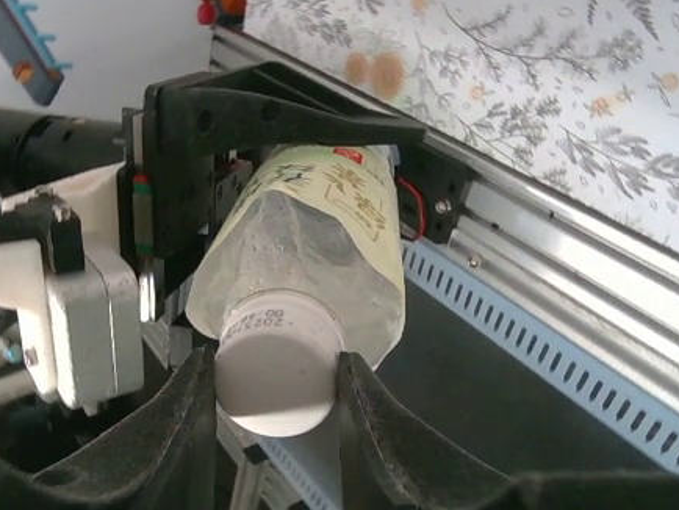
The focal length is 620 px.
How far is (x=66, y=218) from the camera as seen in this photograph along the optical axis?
0.519 ft

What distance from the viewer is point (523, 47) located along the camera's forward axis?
1.471 feet

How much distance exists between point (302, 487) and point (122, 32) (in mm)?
592

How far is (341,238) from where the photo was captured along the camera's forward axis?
19.1cm

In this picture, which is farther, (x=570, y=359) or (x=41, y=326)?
(x=570, y=359)

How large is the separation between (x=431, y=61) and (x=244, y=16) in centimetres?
28.1

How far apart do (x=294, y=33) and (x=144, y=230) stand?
0.475 meters

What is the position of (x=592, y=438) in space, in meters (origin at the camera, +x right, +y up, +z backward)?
(0.184, -0.135, -0.460)

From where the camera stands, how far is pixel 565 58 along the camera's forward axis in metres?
0.426

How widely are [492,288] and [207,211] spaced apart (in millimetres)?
314

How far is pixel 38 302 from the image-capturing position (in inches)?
6.39

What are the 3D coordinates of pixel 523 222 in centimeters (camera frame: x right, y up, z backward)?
(13.6, 2.4, -47.4)

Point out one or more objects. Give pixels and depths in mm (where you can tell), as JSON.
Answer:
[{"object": "small clear plastic bottle", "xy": [308, 244]}, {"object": "white round plastic cap", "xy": [282, 390], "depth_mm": 144}]

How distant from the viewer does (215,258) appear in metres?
0.187

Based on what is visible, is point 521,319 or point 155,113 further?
point 521,319

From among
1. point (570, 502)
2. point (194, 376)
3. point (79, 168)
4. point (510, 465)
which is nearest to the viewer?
point (570, 502)

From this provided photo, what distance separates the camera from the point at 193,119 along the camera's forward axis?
7.70 inches

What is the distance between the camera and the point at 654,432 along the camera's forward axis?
424 mm
